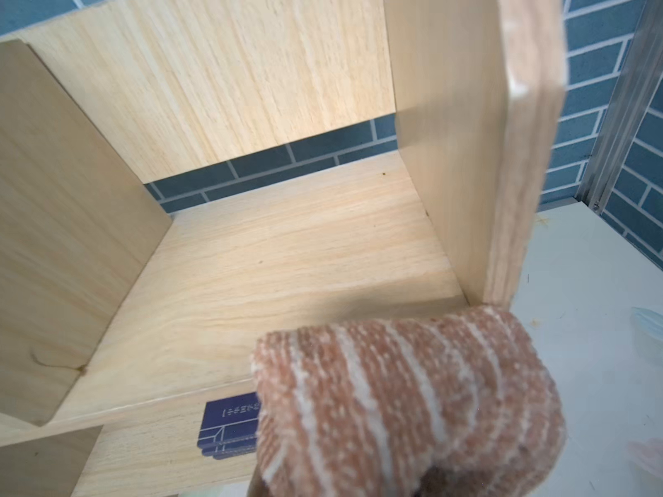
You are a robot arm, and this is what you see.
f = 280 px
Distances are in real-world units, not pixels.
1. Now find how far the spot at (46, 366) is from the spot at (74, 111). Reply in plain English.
The Euclidean distance from the spot at (74, 111) to the spot at (46, 366) measures 5.2 in.
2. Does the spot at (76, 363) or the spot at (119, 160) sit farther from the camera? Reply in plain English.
Depth comparison of the spot at (76, 363) and the spot at (119, 160): the farther is the spot at (119, 160).
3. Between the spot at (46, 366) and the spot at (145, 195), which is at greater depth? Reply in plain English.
In this photo, of the spot at (46, 366) and the spot at (145, 195), the more distant one is the spot at (145, 195).
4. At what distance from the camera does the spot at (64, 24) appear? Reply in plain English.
The camera is separated from the spot at (64, 24) by 6.3 in.
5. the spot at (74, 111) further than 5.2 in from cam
yes
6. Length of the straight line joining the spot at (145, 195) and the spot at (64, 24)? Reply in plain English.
The 3D distance between the spot at (145, 195) and the spot at (64, 24) comes to 3.5 in.
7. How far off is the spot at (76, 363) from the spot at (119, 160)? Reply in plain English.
A straight line from the spot at (119, 160) to the spot at (76, 363) would be 4.8 in long.
